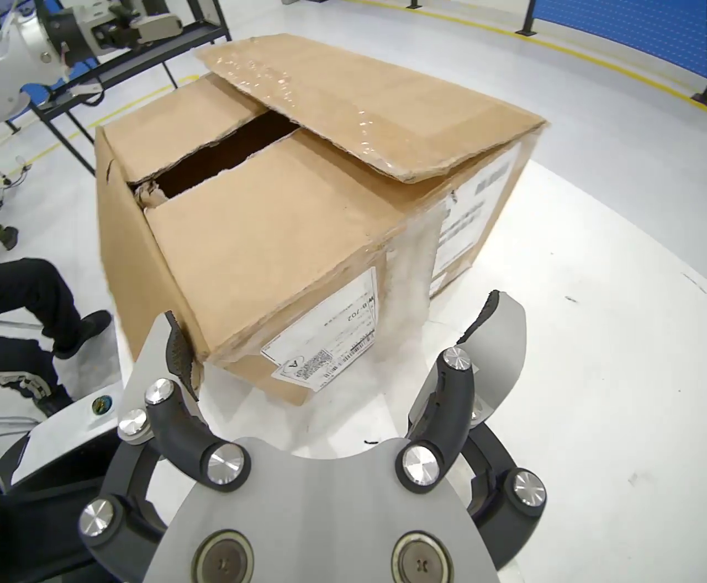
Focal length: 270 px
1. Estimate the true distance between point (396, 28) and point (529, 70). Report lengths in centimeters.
roughly 141.8 centimetres
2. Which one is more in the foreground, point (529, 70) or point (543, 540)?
point (543, 540)
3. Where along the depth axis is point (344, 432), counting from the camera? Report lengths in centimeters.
roughly 23.1 centimetres
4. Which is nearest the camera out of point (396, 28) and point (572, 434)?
point (572, 434)
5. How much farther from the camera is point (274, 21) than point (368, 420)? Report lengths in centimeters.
roughly 274.4 centimetres
